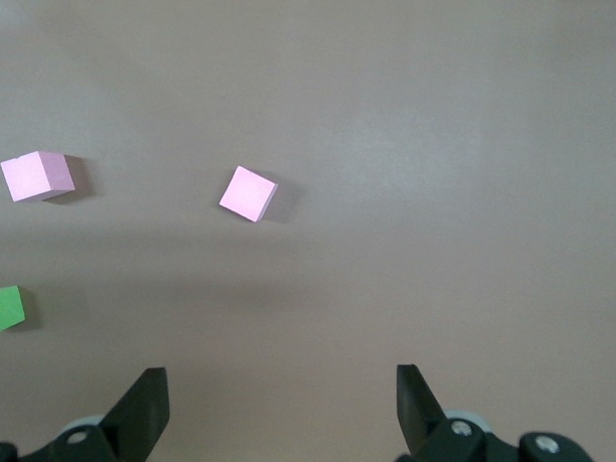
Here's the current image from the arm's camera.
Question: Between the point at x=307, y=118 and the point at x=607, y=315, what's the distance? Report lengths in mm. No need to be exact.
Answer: 570 millimetres

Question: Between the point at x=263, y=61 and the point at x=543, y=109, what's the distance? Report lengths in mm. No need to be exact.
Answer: 432 millimetres

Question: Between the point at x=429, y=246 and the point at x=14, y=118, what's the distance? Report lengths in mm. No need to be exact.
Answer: 696 millimetres

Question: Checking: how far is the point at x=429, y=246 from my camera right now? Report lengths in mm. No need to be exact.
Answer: 615 millimetres

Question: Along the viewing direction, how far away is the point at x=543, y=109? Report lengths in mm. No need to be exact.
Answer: 584 millimetres

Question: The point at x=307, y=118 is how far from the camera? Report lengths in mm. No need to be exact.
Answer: 602 millimetres

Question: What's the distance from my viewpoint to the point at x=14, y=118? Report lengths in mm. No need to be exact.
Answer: 623 millimetres

